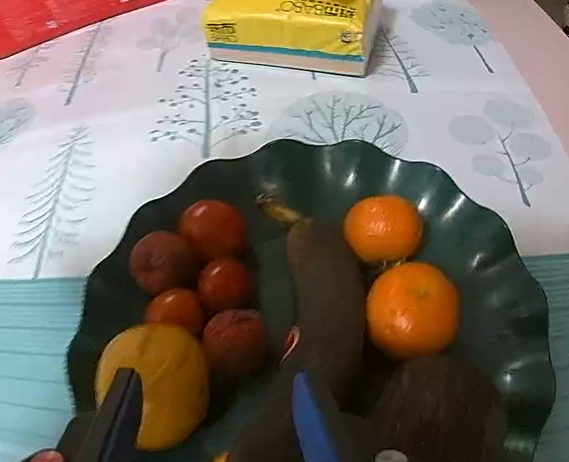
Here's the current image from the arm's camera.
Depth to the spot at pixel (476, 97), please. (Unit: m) 0.304 m
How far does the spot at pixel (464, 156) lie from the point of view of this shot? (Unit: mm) 272 mm
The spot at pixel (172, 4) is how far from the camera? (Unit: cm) 42.8 cm
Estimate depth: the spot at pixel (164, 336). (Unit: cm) 16.8 cm
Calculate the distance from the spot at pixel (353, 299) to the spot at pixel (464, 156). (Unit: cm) 15.1 cm
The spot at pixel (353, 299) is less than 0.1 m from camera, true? no
